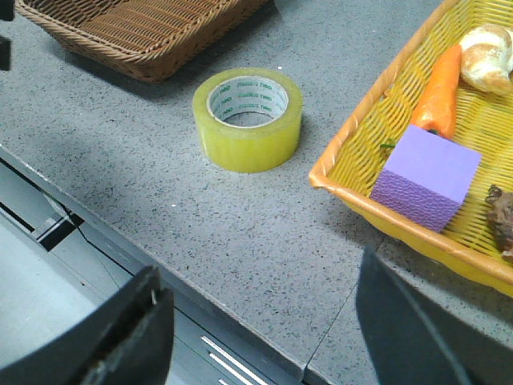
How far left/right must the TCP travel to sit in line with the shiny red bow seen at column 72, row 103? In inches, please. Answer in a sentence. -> The camera can't see the shiny red bow from here.
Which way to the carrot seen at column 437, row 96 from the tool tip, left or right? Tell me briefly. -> Right for the carrot seen at column 437, row 96.
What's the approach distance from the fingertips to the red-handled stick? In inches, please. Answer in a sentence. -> I don't see a red-handled stick.
